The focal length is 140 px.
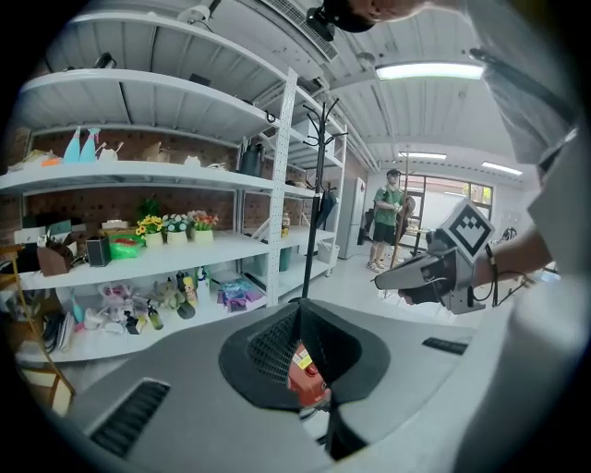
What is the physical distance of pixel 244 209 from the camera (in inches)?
52.57

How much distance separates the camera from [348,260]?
249.8 centimetres

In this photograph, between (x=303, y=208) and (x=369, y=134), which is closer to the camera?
(x=303, y=208)

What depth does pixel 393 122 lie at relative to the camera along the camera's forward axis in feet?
6.749

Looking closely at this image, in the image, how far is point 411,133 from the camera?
220.5 centimetres

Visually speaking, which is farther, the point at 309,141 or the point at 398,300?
the point at 398,300

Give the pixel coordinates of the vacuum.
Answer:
(305,373)

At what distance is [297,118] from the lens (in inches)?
48.97

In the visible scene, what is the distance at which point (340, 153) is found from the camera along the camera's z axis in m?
2.785

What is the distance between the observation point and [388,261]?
8.484 ft

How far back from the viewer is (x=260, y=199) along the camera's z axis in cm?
158.3

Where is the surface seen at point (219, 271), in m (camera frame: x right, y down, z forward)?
(-0.801, 0.361, 1.296)

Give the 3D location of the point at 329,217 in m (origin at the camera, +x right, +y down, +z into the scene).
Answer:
(0.602, -0.351, 2.613)

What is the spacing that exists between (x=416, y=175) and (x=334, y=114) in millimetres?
4164

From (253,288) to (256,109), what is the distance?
1.229m

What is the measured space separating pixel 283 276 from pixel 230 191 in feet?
3.344

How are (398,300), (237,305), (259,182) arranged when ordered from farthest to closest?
(398,300) → (237,305) → (259,182)

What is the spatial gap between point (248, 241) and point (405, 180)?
1782 millimetres
